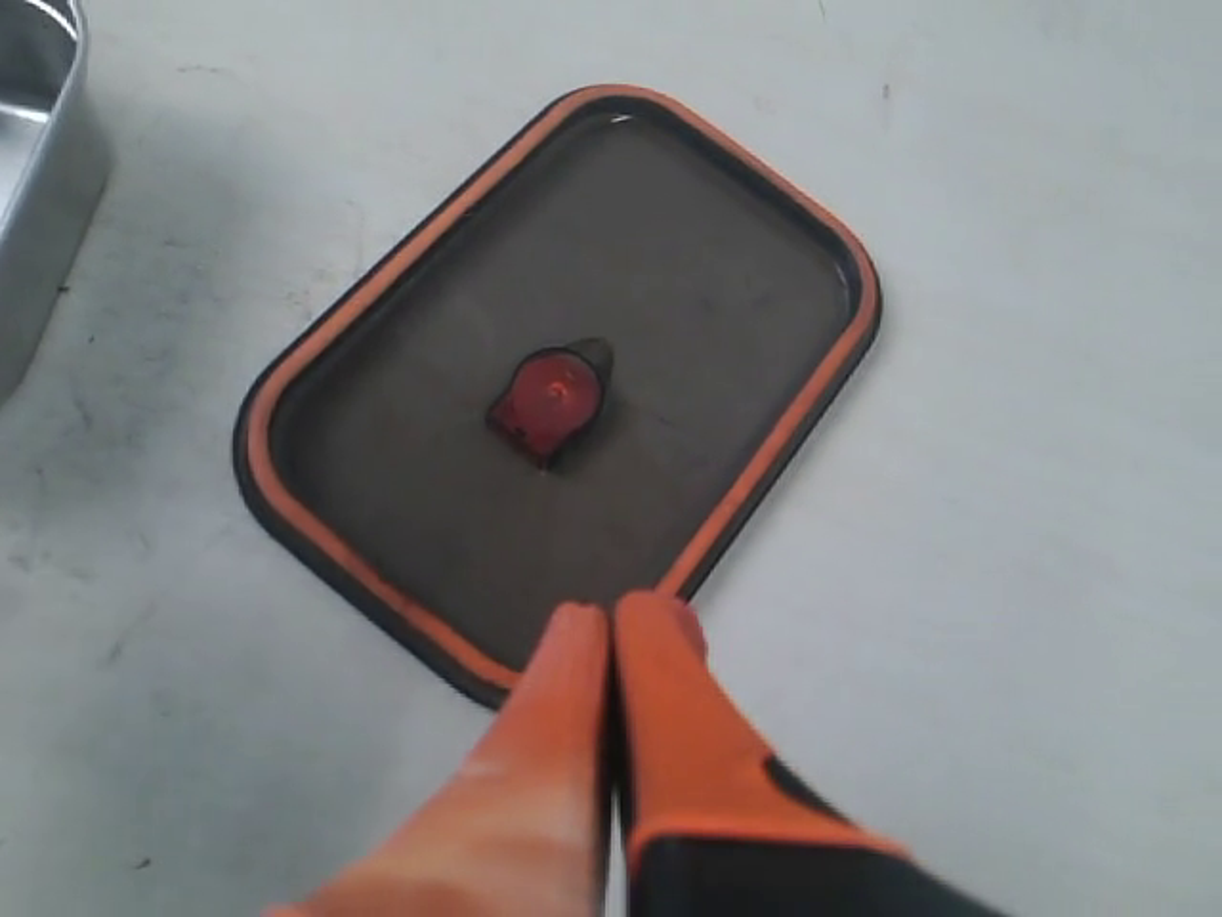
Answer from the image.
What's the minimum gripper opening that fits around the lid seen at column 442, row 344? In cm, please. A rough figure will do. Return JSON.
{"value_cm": 16}
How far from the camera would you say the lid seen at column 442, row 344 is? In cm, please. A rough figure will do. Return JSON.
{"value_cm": 34}
